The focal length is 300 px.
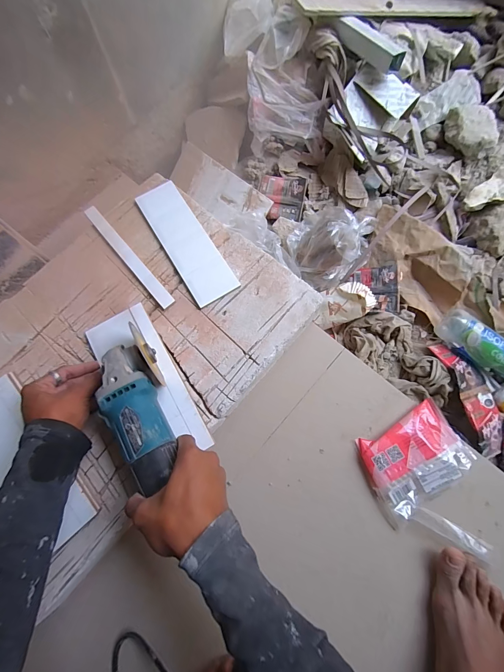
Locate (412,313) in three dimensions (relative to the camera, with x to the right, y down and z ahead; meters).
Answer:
(0.306, -0.042, 0.573)

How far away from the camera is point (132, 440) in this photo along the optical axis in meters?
0.345

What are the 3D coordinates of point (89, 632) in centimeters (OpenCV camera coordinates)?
(-23.3, 42.3, 42.8)

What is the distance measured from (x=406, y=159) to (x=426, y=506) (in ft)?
2.110

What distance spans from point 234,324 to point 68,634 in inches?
19.52

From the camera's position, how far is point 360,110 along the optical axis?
1.864ft

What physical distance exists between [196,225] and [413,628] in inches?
26.55

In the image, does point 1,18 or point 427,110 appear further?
point 427,110

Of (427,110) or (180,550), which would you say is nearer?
(180,550)

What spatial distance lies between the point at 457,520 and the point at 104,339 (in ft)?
1.942

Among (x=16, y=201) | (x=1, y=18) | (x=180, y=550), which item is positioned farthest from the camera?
(x=16, y=201)

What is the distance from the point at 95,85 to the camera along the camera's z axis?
0.503m

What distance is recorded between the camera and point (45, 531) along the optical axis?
1.020ft

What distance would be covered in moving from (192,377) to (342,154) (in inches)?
20.79

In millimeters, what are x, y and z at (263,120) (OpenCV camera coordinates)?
(22, -425, 592)

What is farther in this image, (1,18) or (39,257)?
(39,257)

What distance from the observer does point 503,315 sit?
54.3 centimetres

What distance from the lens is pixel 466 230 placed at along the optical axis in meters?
0.605

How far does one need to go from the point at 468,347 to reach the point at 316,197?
16.38 inches

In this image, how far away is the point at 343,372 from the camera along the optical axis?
1.681 feet

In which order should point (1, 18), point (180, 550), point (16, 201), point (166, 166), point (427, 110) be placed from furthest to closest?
1. point (166, 166)
2. point (427, 110)
3. point (16, 201)
4. point (1, 18)
5. point (180, 550)

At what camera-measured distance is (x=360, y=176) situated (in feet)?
2.017

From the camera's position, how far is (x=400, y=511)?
0.436 metres
